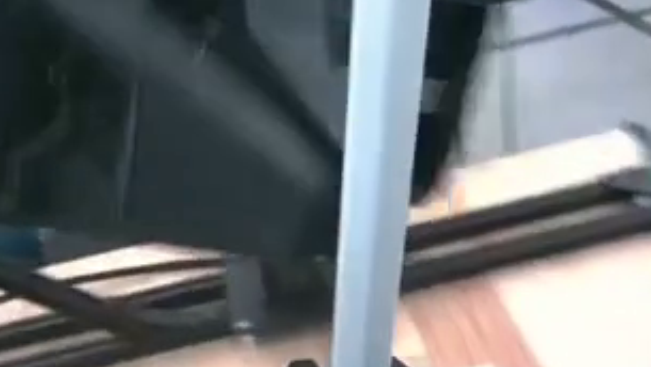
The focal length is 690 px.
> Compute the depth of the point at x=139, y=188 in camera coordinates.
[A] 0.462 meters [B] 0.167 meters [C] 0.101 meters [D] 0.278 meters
[C]
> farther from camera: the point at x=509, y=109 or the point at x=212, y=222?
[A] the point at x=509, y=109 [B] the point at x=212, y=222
[A]
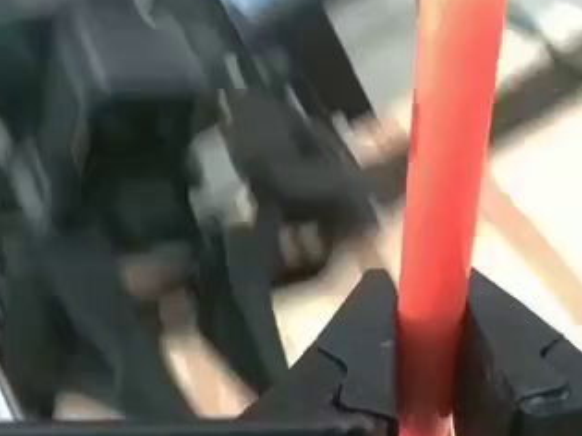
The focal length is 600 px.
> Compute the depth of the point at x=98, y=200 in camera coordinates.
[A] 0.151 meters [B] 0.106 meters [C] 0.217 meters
[C]
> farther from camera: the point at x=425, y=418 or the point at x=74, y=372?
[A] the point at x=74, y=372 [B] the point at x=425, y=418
[A]
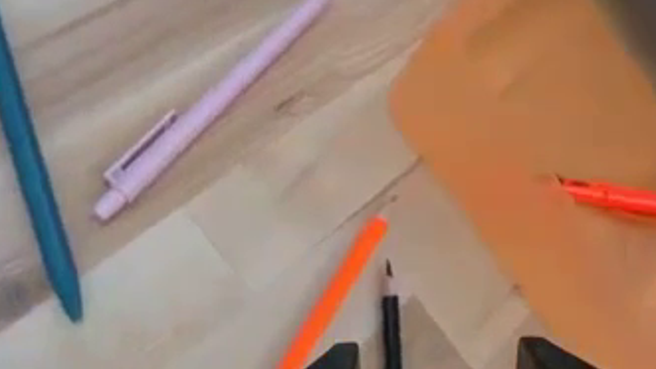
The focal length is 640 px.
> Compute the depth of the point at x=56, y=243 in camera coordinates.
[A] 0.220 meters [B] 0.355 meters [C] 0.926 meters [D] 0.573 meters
[A]
